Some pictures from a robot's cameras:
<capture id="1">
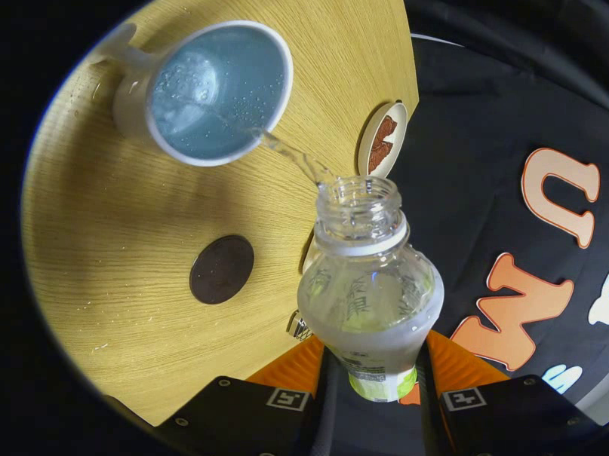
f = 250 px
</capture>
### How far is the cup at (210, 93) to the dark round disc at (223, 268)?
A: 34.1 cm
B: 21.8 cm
B: 21.8 cm

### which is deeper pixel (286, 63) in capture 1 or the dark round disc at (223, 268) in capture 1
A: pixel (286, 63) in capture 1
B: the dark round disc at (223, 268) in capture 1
B: the dark round disc at (223, 268) in capture 1

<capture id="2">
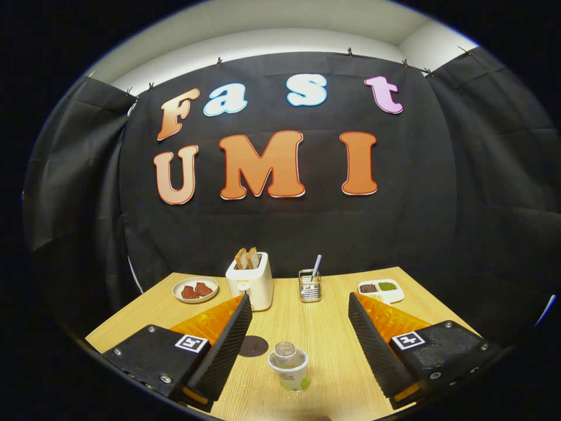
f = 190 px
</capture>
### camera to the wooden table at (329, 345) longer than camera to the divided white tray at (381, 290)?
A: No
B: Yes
A: No

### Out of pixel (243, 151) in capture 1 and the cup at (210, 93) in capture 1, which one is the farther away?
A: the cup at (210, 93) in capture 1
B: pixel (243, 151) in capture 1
A: the cup at (210, 93) in capture 1

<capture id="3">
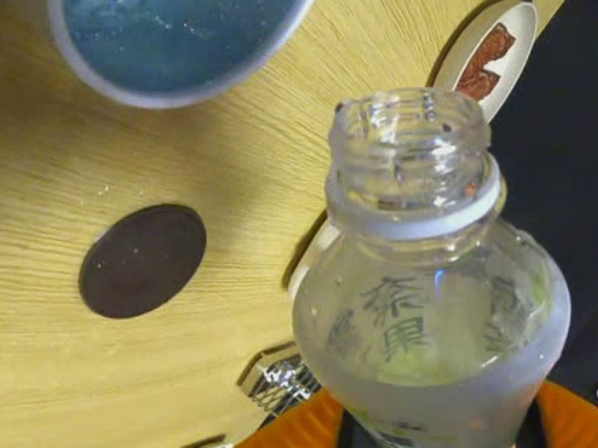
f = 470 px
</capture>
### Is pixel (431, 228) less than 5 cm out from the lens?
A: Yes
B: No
B: No

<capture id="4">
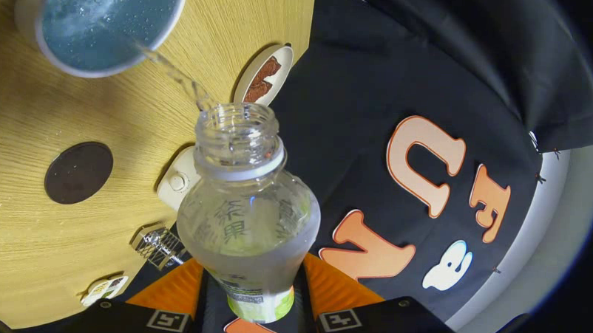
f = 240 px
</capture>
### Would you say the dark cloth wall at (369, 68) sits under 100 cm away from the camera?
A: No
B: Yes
B: Yes

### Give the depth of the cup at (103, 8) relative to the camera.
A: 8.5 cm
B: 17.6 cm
A: 8.5 cm

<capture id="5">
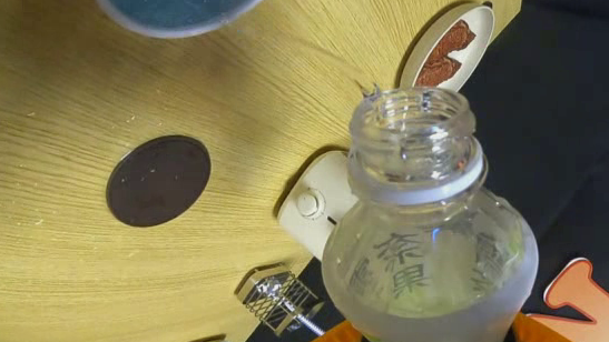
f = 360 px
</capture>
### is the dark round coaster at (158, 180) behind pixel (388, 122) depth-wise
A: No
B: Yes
B: Yes

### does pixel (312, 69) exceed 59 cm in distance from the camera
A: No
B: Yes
A: No

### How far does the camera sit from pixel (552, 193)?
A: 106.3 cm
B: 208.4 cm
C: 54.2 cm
C: 54.2 cm

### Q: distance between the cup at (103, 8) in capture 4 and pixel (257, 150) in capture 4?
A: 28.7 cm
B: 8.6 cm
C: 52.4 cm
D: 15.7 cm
D: 15.7 cm

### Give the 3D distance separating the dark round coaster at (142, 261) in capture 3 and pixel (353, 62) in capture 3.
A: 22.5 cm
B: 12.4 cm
A: 22.5 cm

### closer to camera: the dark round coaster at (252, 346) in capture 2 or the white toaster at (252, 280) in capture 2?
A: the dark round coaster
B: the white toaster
A: the dark round coaster

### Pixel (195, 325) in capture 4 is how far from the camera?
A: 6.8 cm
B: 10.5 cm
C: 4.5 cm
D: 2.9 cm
A: 6.8 cm

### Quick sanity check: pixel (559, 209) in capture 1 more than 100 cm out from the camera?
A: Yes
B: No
B: No

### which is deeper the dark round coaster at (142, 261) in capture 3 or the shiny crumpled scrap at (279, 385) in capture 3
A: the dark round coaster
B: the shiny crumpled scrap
B: the shiny crumpled scrap

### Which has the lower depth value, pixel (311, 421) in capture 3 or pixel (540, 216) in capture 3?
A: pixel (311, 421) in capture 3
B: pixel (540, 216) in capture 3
A: pixel (311, 421) in capture 3

